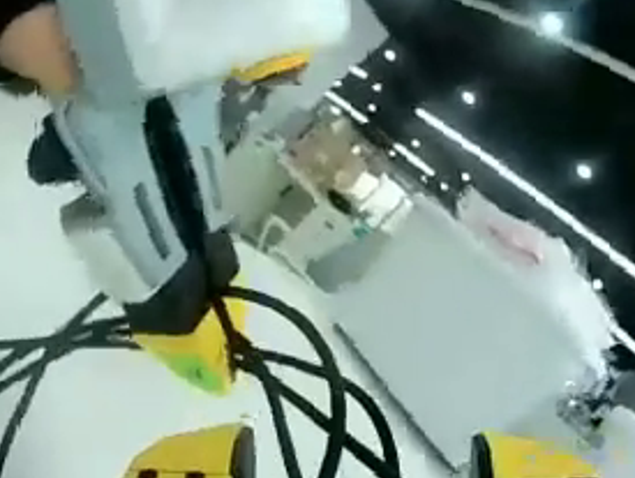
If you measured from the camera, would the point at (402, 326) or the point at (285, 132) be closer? point at (402, 326)
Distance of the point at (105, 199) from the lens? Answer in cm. 13.2
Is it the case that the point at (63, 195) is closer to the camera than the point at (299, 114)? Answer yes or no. Yes.
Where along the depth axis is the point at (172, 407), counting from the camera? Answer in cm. 30.4
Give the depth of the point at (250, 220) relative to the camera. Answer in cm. 389.6
